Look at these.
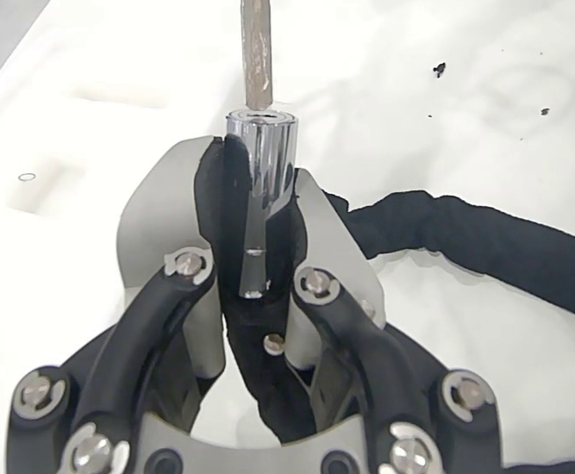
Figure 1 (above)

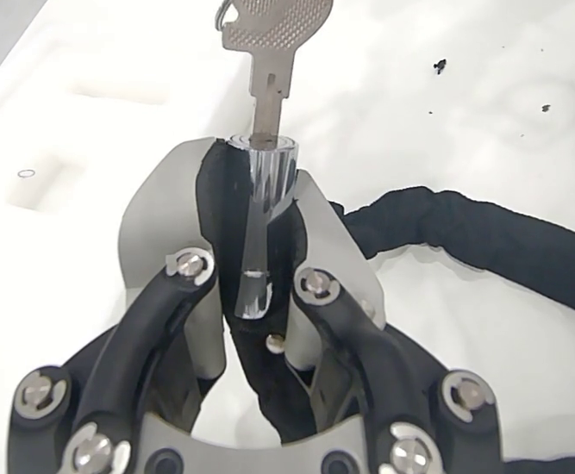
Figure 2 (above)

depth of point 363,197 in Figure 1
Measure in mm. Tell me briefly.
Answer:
That's 253 millimetres.
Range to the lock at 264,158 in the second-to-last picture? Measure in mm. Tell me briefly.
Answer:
99 millimetres from the camera.
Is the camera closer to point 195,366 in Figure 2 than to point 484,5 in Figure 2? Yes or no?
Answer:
yes
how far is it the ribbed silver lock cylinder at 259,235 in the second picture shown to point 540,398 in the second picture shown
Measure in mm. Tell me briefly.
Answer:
It's about 162 millimetres.
